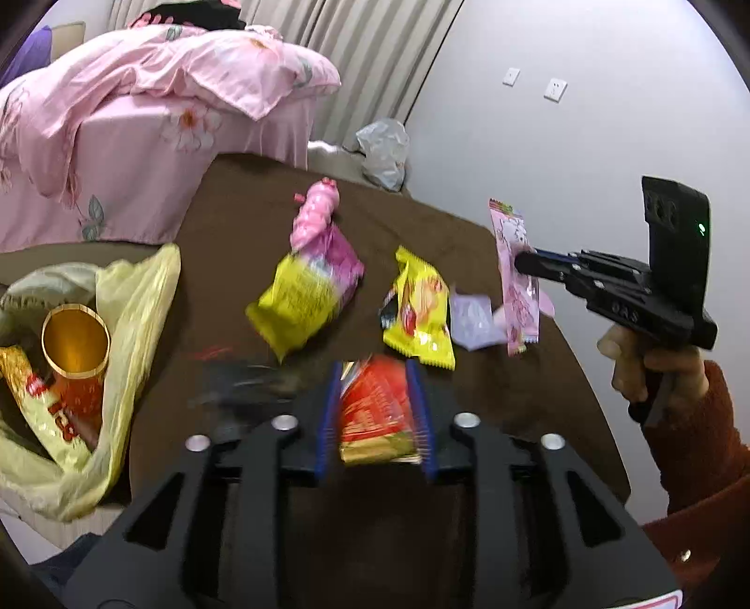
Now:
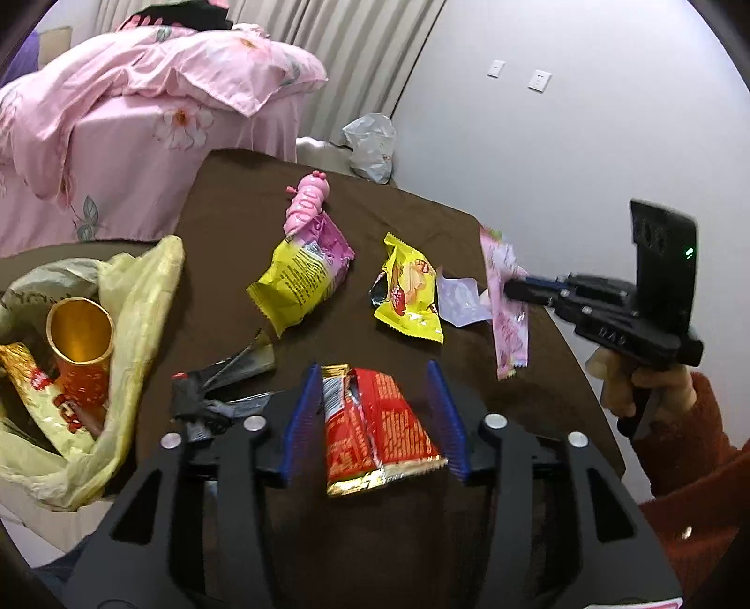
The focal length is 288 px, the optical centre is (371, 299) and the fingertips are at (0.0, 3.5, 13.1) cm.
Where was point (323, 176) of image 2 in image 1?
[333, 184]
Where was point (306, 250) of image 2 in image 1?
[312, 266]
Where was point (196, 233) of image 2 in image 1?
[198, 243]
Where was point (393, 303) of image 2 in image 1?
[404, 324]
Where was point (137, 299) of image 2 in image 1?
[132, 313]
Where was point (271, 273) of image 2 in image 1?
[273, 292]
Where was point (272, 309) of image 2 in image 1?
[273, 332]
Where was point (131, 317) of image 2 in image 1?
[127, 331]
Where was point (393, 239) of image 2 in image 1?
[404, 253]
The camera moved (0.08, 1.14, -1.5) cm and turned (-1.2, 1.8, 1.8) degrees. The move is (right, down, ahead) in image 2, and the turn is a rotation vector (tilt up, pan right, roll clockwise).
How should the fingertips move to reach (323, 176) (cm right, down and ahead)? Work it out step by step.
Match in image 1: (333, 184)
Lens distortion: small
Without the rotation = (333, 184) rotated by (1.2, -1.8, -1.8) degrees = (320, 178)
Parallax in x = 320 - 323 = -3 px, too small to triangulate
Depth: about 32.0 cm
Right of the camera: about -5.7 cm
Down from the camera: about -14.8 cm
Offset = (right, down, depth) - fingertips = (-5.7, -14.8, 32.0) - (0.0, 3.5, 13.1) = (-5.7, -18.3, 18.9) cm
Between the fingers? no
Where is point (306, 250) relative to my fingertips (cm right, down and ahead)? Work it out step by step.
Match in image 1: (312, 266)
Lens distortion: small
Without the rotation = (312, 266) rotated by (1.2, -1.8, -1.8) degrees = (301, 262)
Parallax in y = 262 - 250 = 12 px
Pixels from centre = 262 - 299 = -37 px
Depth = (focal length * move down - pixels from centre * move ahead) / parallax = (288 * 1.14 - (-37) * (-1.5)) / 12 = (328.32 - 55.5) / 12 = 272.82 / 12 = 22.7 cm
Right of the camera = (x - centre x) * depth / focal length = (306 - 371) * 22.7 / 288 = -5.1 cm
Down from the camera = (y - centre y) * depth / focal length = (250 - 299) * 22.7 / 288 = -3.9 cm
Offset = (right, down, depth) - fingertips = (-5.1, -3.9, 22.7) - (0.0, 3.5, 13.1) = (-5.1, -7.4, 9.6) cm
Between the fingers? no
